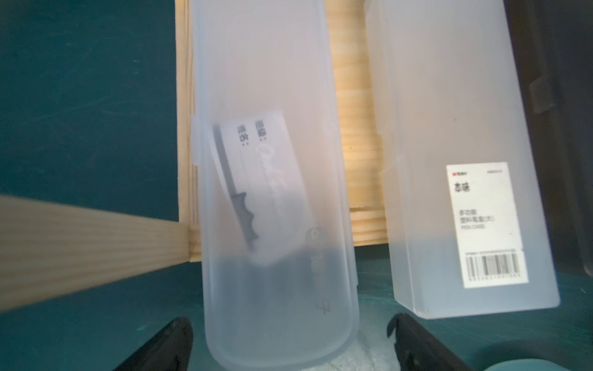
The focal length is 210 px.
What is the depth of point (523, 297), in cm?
9.6
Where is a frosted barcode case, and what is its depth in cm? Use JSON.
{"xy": [470, 245], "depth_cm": 9.7}
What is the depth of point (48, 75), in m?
0.147
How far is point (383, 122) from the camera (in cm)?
12.4
